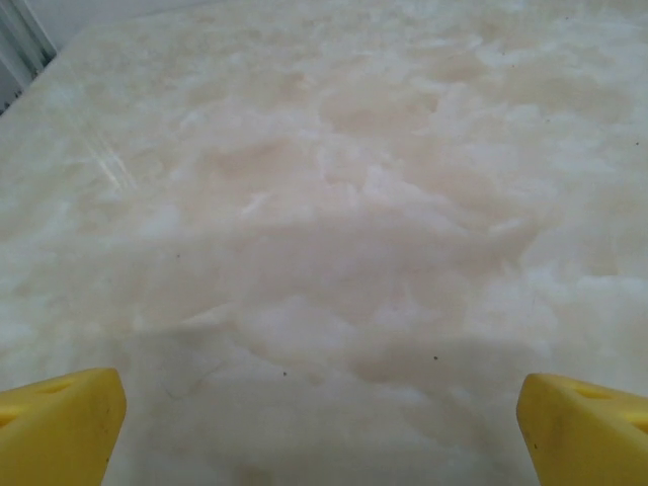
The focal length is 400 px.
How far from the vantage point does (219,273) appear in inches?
6.98

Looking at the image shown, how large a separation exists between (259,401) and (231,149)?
6.00 inches

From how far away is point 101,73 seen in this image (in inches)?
13.42

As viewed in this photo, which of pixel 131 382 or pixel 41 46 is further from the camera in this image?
pixel 41 46

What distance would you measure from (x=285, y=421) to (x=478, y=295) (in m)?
0.084

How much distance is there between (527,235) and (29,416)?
0.171 meters

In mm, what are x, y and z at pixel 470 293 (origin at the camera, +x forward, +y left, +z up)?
(151, -58, -18)

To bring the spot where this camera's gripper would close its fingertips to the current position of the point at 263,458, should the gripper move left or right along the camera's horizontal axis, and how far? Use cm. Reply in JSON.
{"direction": "left", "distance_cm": 1.8}

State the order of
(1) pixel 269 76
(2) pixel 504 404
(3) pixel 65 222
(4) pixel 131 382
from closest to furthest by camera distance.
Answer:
(2) pixel 504 404
(4) pixel 131 382
(3) pixel 65 222
(1) pixel 269 76

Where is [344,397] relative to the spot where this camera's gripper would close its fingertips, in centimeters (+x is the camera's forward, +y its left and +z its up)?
(4.1, -0.8, -1.7)

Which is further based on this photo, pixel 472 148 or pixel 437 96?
pixel 437 96

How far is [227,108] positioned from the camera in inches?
10.54

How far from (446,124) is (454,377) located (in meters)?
0.143

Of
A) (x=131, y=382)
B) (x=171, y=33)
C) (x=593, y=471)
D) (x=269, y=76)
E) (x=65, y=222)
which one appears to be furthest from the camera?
(x=171, y=33)

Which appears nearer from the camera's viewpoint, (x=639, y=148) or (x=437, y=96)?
(x=639, y=148)

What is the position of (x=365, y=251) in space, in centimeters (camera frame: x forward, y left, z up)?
(17.2, -2.1, -0.2)

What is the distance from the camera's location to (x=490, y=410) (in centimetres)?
12.4

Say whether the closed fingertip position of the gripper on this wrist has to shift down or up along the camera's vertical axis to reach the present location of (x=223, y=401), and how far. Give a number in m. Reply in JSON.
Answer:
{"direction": "down", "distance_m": 0.020}

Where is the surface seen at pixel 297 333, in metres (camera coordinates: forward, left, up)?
(0.152, 0.008, -0.033)

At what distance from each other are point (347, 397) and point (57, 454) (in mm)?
86

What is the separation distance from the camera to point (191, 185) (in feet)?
0.724

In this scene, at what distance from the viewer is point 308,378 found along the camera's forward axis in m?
0.141

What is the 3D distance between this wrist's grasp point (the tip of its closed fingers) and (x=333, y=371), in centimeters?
4.8

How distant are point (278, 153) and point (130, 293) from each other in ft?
0.354

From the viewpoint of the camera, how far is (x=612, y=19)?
0.262m

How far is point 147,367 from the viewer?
0.504 ft

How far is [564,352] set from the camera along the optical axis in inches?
5.18
